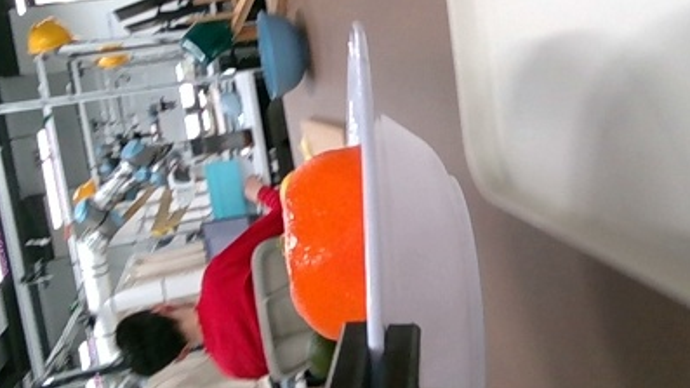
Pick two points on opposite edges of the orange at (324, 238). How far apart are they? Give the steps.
Actual size ~ 6.5 cm
Edge pixels: (319, 155), (330, 338)
Size in pixels = sqrt((330 - 319)**2 + (338 - 155)**2) = 183 px
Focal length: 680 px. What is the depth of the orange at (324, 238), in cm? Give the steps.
Depth = focal length * actual size / size in pixels = 680 * 6.5 / 183 = 24.2 cm
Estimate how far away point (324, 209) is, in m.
0.237
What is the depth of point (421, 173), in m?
0.210
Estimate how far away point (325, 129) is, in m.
0.890
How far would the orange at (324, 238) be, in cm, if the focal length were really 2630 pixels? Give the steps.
Depth = focal length * actual size / size in pixels = 2630 * 6.5 / 183 = 93.4 cm
